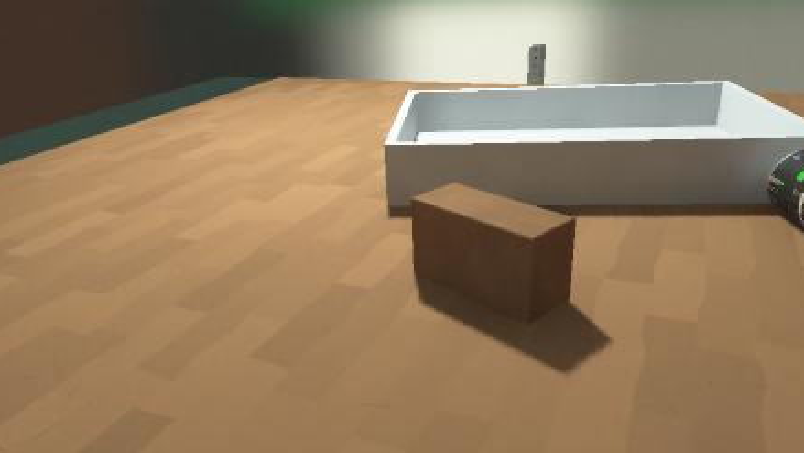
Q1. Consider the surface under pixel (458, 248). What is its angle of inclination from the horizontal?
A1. about 90 degrees

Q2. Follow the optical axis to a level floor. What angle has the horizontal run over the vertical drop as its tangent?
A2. about 67 degrees

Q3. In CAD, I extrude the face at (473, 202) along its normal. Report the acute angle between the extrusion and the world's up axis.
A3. about 0 degrees

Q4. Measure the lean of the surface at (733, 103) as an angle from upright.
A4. about 0 degrees

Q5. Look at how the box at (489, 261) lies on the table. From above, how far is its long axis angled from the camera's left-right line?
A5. about 48 degrees

